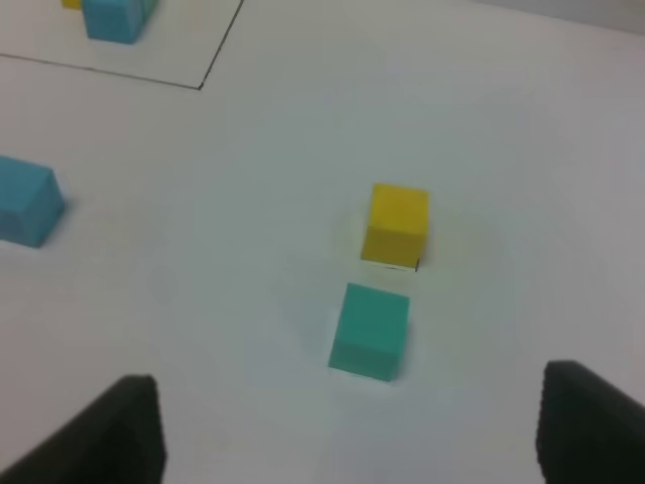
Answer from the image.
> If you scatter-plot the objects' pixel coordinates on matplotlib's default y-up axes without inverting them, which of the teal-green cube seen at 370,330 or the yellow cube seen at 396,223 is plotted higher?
The teal-green cube.
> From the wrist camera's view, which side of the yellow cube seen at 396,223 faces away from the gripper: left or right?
Right.
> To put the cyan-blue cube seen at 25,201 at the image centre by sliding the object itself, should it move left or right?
Right.
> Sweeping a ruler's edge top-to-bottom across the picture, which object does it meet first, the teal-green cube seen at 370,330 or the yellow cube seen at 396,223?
The yellow cube.
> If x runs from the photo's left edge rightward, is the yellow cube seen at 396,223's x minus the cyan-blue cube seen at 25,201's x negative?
No.
